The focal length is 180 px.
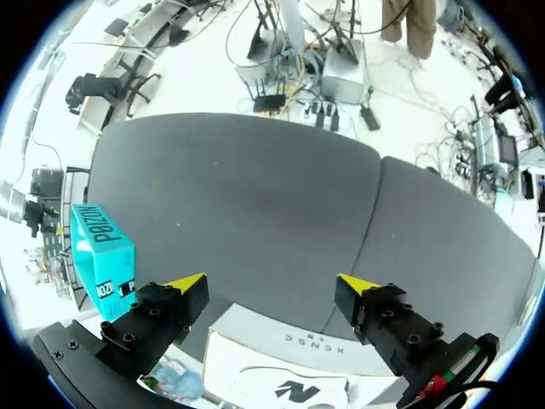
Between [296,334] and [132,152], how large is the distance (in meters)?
0.688

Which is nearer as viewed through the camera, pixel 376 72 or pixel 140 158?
pixel 140 158

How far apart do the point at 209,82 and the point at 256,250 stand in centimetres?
163.6

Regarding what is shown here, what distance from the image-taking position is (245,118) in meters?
0.339

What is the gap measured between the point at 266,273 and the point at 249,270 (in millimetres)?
33

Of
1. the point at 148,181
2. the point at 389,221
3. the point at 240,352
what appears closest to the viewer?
the point at 240,352

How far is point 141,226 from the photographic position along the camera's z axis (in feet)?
1.372

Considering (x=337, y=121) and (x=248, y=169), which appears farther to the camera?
(x=337, y=121)

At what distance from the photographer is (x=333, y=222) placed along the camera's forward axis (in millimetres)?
298

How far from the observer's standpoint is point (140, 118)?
17.45 inches

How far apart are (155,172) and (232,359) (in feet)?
1.556

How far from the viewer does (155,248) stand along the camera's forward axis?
40.2 cm

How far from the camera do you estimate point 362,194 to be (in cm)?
28.5

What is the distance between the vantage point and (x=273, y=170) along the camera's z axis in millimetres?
324

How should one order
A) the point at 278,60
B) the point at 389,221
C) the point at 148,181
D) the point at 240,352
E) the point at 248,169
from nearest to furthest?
1. the point at 240,352
2. the point at 389,221
3. the point at 248,169
4. the point at 148,181
5. the point at 278,60

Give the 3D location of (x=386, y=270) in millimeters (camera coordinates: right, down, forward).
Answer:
(208, 113, 271)

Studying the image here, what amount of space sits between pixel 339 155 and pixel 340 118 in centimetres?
75.0

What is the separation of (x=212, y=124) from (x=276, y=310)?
42.1 cm

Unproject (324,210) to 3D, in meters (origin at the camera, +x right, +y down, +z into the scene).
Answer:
(0.089, 0.001, 0.301)

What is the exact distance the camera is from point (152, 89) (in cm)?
149.7

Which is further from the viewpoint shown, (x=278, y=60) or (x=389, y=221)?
(x=278, y=60)

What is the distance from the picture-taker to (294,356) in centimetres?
22.5

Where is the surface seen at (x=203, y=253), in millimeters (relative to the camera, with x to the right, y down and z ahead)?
(-150, 96, 360)
